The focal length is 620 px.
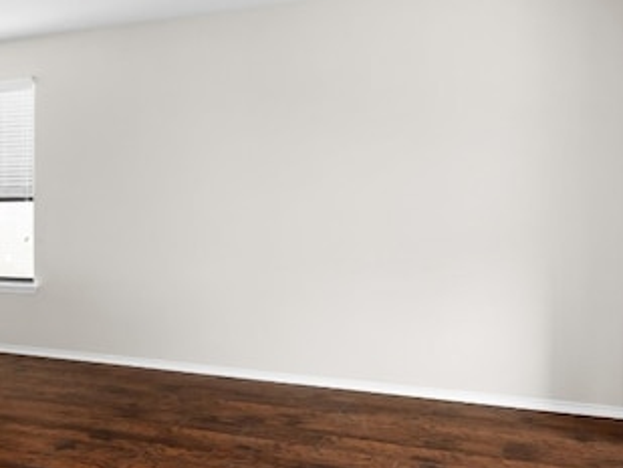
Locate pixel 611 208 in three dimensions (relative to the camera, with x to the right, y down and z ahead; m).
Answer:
(1.72, -0.16, 3.81)

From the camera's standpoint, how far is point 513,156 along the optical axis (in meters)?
3.93

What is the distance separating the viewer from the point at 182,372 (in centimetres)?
462

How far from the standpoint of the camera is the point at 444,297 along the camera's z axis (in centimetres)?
406

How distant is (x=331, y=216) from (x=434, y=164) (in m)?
0.75

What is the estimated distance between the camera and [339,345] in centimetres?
429

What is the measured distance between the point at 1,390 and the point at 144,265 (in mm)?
1335

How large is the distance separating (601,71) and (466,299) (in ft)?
5.11

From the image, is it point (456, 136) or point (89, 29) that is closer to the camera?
point (456, 136)

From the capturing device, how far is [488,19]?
3927 millimetres

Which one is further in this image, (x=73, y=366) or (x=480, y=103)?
(x=73, y=366)

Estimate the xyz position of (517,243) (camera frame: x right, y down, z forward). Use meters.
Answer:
(1.23, 0.05, 3.95)

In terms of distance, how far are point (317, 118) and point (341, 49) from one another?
0.49m

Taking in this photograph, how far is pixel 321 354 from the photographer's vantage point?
4328 mm

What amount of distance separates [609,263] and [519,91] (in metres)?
1.14

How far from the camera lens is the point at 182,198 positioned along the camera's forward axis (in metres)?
4.60

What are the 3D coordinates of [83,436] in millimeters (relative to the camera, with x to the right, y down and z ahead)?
(-1232, 1085, 3246)

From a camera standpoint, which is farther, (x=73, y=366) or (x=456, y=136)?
(x=73, y=366)

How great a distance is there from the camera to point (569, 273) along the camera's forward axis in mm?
3878

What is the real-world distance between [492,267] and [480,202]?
1.33 feet

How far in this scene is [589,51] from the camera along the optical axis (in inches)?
149
